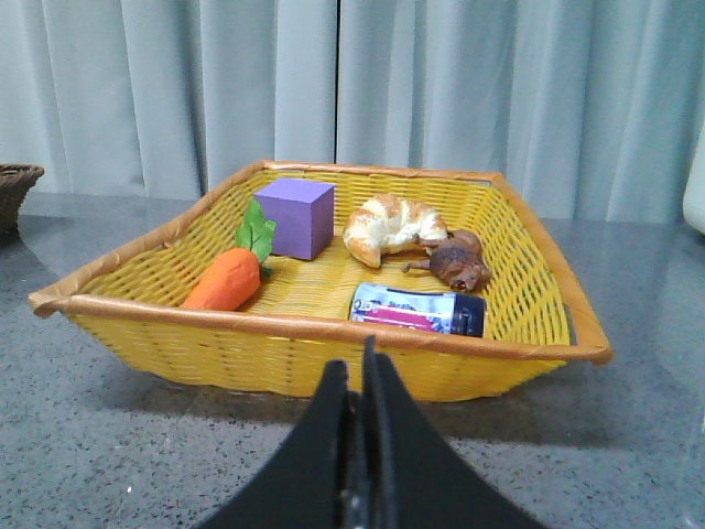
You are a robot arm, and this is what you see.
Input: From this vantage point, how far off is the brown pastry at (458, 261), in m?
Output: around 0.457 meters
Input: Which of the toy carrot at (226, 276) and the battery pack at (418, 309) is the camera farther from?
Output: the toy carrot
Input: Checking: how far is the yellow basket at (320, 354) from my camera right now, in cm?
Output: around 27.3 centimeters
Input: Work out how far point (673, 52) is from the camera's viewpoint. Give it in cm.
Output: around 66.9 centimeters
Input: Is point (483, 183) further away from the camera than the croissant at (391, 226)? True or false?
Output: true
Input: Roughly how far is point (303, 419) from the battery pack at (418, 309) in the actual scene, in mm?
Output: around 235 millimeters
